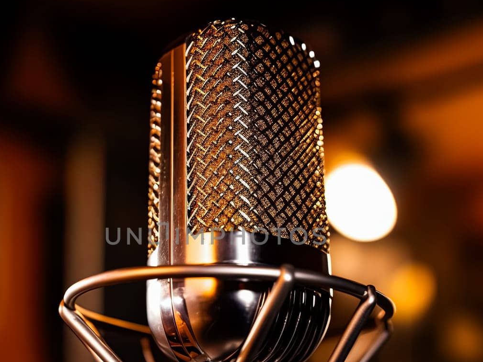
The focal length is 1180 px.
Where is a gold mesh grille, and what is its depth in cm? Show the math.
Location: (252, 132)
Edge pixels: (239, 22), (271, 231)
Apparent span = √((271 - 239)² + (231 - 22)²) = 211 px
Real span ≈ 10.8 cm
Depth = focal length × real span / apparent span = 1180 × 10.8 / 211 = 60.4 cm
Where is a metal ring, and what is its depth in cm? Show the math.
Location: (224, 273)
Edge pixels: (72, 285), (394, 305)
Apparent span = √((394 - 72)² + (305 - 285)²) = 323 px
Real span ≈ 15.0 cm
Depth = focal length × real span / apparent span = 1180 × 15.0 / 323 = 54.8 cm
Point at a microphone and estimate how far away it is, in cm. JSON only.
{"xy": [235, 190], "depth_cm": 58.7}
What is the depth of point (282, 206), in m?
0.600
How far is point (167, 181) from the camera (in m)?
0.614
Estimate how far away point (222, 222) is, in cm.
58.3
